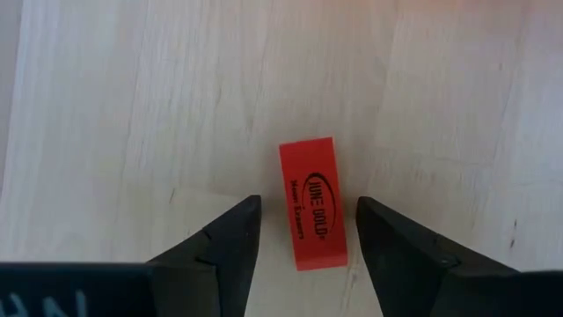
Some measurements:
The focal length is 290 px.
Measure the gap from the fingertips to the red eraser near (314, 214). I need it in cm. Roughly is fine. approximately 1 cm
